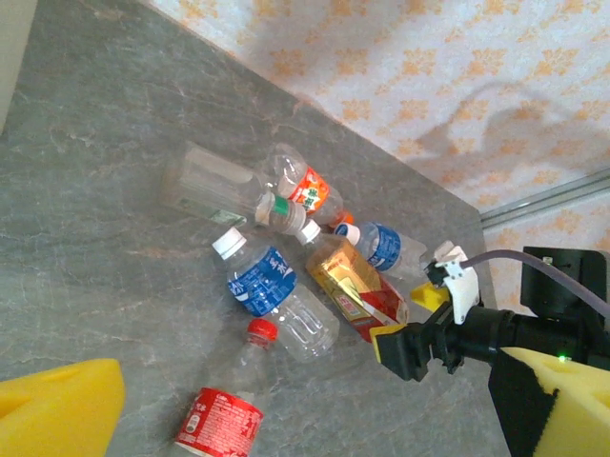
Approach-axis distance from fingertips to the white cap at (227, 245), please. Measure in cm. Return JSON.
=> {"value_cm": 26.3}
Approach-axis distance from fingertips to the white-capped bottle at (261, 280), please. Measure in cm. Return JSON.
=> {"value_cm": 24.0}
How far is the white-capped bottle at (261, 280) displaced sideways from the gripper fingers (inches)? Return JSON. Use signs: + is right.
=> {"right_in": -1.7}
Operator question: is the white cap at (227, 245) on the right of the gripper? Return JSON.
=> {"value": false}
